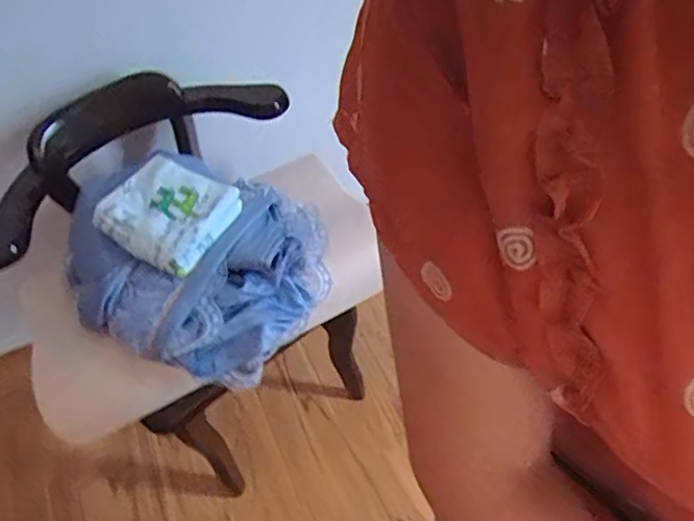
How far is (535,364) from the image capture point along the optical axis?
24.5 cm

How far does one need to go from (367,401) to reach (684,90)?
1.383m

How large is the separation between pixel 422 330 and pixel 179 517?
1242mm

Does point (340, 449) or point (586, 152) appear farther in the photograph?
point (340, 449)

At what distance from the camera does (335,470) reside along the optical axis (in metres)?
1.408

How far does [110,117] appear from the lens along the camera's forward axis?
4.069ft

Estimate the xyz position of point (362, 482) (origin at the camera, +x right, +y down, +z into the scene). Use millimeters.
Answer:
(35, 514, 1396)

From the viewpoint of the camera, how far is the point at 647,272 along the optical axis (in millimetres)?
193

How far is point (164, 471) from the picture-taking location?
4.648 ft

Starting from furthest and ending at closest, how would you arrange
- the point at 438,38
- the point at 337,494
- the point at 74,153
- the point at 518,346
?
the point at 337,494, the point at 74,153, the point at 518,346, the point at 438,38

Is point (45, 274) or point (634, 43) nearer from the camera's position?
point (634, 43)

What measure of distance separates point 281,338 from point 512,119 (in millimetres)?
849

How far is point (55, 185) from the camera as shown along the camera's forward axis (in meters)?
1.084

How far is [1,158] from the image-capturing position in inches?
41.01

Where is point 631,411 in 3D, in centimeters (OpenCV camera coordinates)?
(10.4, 5.5, 22.1)

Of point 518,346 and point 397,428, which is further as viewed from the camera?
point 397,428

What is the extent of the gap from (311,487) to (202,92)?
0.890m

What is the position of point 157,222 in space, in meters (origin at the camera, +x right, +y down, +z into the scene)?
(-0.297, -0.060, 0.950)

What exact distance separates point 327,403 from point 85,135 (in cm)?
82.4

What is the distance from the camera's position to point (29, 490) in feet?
4.730

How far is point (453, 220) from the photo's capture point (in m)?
0.228

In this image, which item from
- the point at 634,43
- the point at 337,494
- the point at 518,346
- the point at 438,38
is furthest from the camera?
the point at 337,494

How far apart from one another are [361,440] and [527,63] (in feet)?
4.456
